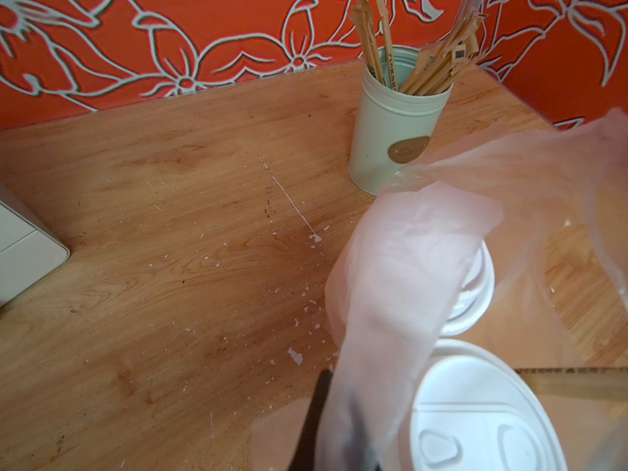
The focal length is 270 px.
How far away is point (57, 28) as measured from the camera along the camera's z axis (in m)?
0.391

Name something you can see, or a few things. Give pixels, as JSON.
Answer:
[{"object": "close plastic bag", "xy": [383, 307]}]

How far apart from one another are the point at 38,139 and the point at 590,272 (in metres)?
0.839

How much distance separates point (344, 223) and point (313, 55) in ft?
1.248

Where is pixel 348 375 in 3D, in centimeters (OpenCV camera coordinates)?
(1.5, 5.4, 11.4)

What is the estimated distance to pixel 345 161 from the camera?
0.446 metres

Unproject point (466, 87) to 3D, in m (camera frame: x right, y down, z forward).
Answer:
(0.336, -0.304, 0.571)

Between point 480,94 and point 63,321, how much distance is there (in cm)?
77.1

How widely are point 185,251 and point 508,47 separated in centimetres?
78.4

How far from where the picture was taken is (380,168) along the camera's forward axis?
367 millimetres

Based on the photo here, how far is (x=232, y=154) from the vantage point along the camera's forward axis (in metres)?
0.445

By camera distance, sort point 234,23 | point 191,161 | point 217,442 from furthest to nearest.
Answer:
point 234,23 > point 191,161 > point 217,442

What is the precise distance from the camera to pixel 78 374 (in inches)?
11.34

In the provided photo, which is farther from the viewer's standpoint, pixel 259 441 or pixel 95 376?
pixel 95 376

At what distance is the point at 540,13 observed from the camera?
51.9 cm

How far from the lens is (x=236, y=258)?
0.354m

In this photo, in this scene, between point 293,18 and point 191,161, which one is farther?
point 293,18

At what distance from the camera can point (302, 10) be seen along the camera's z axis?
1.613 feet
